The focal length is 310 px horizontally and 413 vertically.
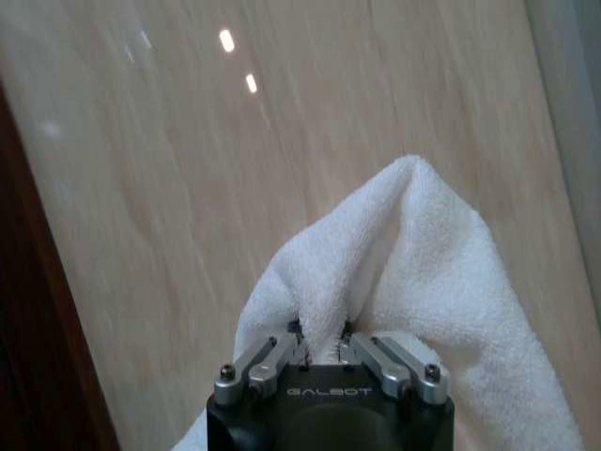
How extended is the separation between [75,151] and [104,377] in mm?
142

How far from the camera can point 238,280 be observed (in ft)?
0.818

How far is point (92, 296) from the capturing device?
0.251m

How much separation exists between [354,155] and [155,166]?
0.161 meters

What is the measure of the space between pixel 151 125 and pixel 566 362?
35.9cm

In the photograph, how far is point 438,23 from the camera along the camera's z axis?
23.2 centimetres

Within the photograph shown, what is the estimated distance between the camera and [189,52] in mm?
241

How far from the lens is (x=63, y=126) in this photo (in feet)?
0.811

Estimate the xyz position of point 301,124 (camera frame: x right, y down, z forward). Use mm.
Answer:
(-1, -62, 241)

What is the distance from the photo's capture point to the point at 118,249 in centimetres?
25.0

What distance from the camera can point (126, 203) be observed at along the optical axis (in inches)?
9.78

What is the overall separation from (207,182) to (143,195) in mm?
54

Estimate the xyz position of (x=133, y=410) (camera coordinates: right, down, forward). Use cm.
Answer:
(-14.4, 11.6, 25.6)

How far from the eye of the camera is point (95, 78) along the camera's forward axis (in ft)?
0.805
